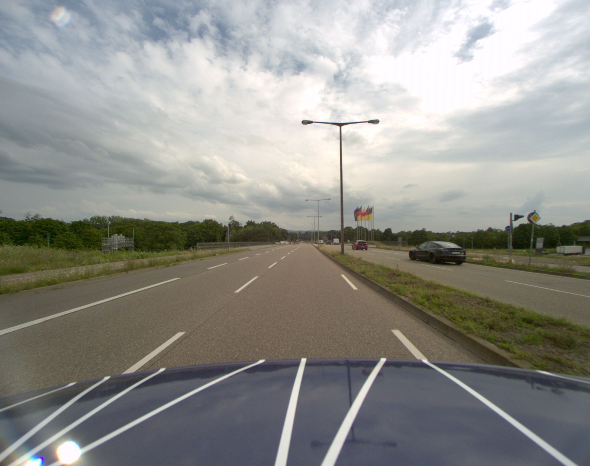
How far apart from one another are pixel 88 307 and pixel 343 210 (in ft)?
47.4

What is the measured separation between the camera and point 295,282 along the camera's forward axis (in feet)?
29.7

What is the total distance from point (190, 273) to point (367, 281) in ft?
30.5

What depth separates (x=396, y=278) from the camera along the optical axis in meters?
7.72

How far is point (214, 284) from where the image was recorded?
9301 millimetres

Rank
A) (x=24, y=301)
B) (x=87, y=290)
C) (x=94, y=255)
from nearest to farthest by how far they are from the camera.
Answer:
(x=24, y=301)
(x=87, y=290)
(x=94, y=255)

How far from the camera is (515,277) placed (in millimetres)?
9604

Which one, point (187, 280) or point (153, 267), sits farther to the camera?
point (153, 267)

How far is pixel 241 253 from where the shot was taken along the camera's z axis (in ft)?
96.5

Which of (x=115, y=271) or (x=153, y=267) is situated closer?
(x=115, y=271)

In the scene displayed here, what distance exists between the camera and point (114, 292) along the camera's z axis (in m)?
8.40

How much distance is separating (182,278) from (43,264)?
9.17 m

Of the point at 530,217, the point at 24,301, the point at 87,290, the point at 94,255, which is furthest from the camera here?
the point at 94,255

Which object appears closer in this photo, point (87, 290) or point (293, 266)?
point (87, 290)

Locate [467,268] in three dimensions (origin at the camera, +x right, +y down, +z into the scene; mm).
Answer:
(9737, 1985, 12791)

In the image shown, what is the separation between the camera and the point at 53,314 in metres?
6.06

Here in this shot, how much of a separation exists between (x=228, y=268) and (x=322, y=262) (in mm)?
5918

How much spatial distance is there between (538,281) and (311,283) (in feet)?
29.5

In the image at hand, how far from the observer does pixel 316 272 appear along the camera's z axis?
11.5 m

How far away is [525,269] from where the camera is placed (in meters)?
11.6

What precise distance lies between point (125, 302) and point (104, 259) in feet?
44.0

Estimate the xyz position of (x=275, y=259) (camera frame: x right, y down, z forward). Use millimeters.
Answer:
(-1576, 2189, 19685)

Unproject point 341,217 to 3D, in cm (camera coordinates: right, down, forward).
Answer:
(344, -112, 1708)
